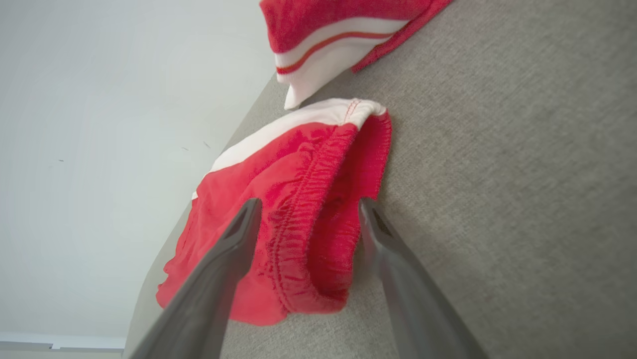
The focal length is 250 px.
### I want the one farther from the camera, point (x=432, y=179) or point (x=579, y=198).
point (x=432, y=179)

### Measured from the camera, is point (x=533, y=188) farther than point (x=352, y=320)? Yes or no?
no

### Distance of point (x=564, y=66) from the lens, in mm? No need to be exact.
85

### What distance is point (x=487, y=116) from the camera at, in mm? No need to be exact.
101

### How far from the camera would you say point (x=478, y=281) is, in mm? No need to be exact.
89

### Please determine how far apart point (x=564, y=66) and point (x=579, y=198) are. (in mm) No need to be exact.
50

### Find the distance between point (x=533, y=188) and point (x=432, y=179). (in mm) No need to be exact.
37

